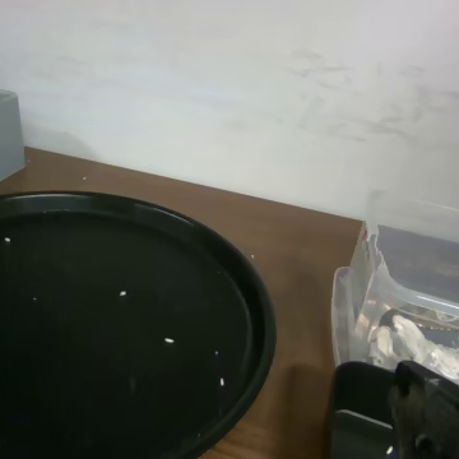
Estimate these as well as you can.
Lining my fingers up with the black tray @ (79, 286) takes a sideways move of 10 cm to the left.
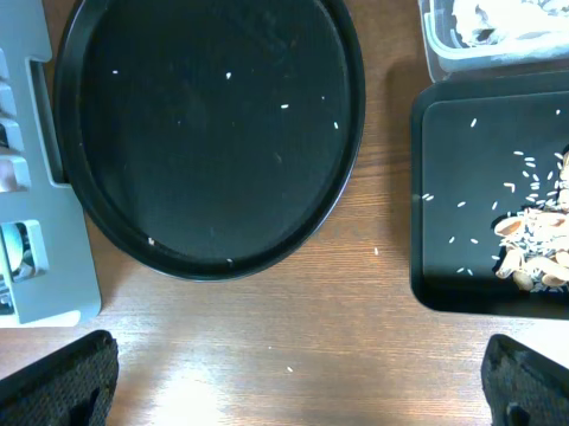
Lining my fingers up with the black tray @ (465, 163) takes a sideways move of 15 cm to the right.
